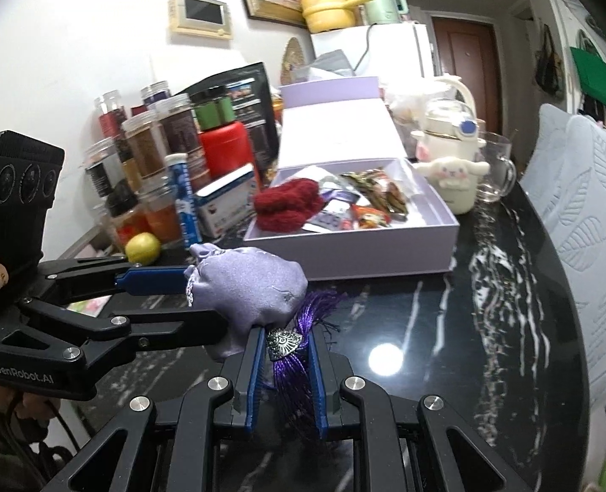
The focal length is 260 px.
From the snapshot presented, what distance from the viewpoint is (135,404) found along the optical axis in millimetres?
55

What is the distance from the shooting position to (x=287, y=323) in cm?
11.6

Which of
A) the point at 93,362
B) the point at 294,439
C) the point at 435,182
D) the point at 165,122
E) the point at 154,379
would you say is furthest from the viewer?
the point at 165,122

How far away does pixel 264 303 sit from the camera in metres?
0.11

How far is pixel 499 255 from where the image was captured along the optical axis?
0.26 m

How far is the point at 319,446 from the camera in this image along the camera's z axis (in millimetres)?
139

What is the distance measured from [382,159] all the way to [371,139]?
0.06m

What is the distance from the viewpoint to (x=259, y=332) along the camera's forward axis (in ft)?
0.35

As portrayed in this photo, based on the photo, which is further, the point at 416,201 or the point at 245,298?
the point at 416,201

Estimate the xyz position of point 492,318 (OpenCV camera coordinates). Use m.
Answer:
(0.182, 0.064, 0.194)

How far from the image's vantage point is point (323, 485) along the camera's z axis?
0.11m

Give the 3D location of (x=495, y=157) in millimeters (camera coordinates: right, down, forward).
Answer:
(299, -141, 305)

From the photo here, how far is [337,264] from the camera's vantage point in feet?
0.87

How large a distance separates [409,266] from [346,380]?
0.21 metres

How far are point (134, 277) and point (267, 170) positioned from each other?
1.462ft

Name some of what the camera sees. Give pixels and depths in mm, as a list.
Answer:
- box (359, 250): 253 mm
- small silver charm (284, 344): 109 mm
- pouch (249, 284): 116 mm

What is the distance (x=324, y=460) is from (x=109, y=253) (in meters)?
0.48

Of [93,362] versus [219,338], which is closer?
[93,362]
